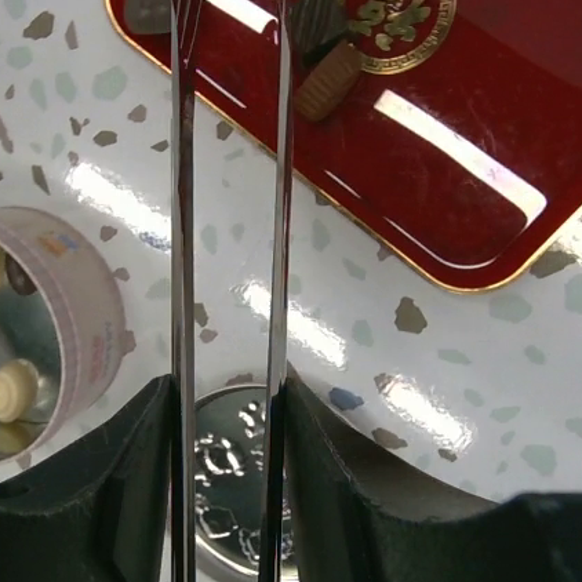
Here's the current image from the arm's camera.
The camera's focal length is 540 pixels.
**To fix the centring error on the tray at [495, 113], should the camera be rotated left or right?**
Right.

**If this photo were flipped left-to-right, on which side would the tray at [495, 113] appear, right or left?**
Left.

